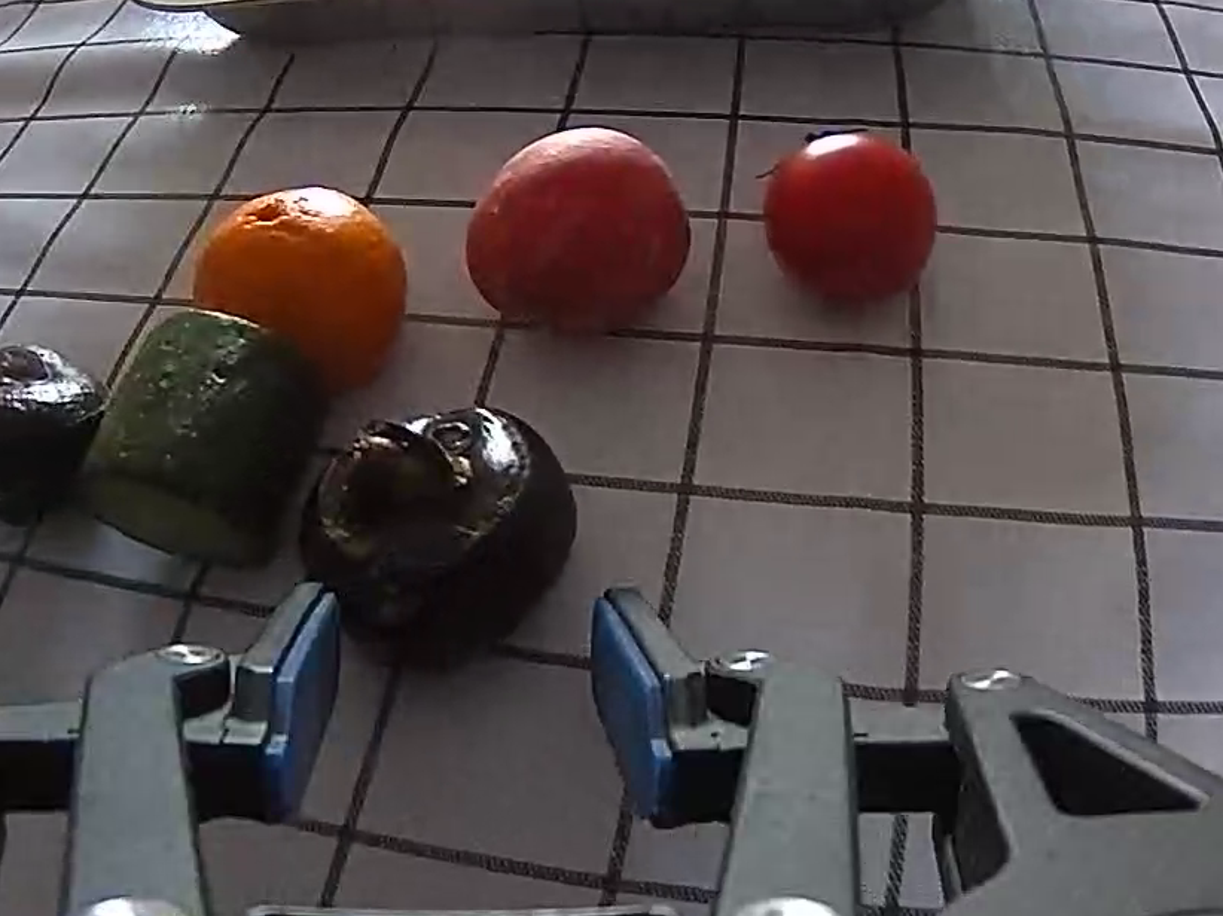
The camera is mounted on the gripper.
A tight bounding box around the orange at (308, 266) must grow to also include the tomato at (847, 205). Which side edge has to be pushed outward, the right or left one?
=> right
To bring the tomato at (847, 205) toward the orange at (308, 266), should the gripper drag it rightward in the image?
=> no
